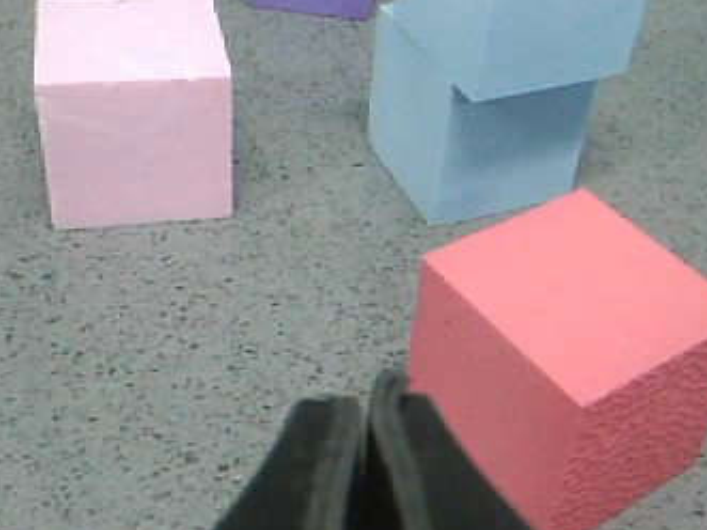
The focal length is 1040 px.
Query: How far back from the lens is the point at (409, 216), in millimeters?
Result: 384 mm
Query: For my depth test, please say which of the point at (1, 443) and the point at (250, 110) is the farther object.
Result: the point at (250, 110)
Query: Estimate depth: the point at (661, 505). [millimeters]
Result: 294 mm
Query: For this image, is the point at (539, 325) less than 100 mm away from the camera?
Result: no
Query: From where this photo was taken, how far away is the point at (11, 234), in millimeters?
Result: 364 mm
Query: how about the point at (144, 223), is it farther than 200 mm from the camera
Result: yes
